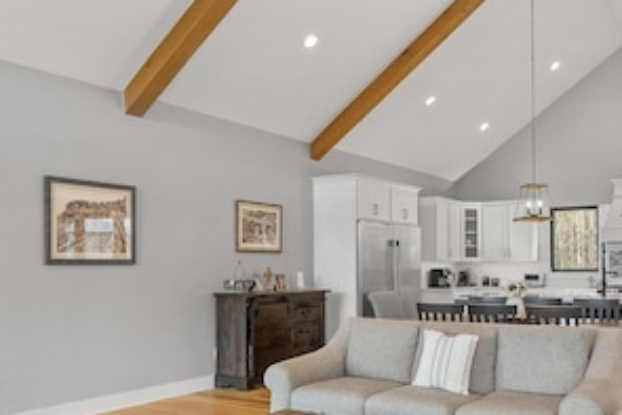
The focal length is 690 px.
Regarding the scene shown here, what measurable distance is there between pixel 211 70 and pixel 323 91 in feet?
5.11

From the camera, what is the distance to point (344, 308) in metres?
7.88

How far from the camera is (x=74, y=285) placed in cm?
561

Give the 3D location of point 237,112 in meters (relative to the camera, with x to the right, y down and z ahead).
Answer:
(-0.71, -0.93, 7.13)

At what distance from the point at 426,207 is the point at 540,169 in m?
1.97

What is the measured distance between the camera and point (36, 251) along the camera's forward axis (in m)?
5.37

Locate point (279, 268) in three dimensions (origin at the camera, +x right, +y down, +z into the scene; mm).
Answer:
(-332, 697, 7684)

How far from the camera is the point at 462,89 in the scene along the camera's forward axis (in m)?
8.97

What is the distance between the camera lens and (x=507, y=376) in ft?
12.9

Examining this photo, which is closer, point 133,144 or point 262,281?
point 133,144

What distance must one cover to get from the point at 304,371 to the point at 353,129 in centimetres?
464

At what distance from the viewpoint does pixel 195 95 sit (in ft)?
21.7

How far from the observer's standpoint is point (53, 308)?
17.9 ft

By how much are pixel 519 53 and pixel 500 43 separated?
0.51 m

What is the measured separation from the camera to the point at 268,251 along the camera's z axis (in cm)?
752

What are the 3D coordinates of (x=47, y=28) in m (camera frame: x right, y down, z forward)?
(-1.84, -1.24, 5.22)

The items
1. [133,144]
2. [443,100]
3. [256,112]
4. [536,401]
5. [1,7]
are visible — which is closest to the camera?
[536,401]

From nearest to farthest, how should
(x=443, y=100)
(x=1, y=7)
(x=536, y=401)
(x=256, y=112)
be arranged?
(x=536, y=401) → (x=1, y=7) → (x=256, y=112) → (x=443, y=100)

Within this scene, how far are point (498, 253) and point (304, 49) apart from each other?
5.17 meters

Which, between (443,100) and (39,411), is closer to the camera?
(39,411)

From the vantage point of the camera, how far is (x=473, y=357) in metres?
4.00

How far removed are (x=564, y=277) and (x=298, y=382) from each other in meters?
6.98

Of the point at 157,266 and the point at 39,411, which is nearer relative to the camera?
the point at 39,411
